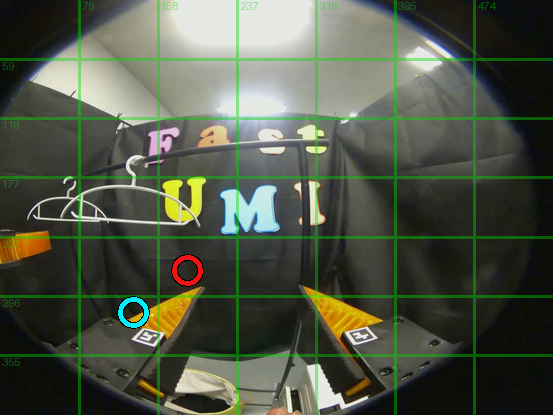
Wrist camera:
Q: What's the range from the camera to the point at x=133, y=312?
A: 0.801 m.
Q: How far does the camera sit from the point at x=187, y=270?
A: 0.947 m.
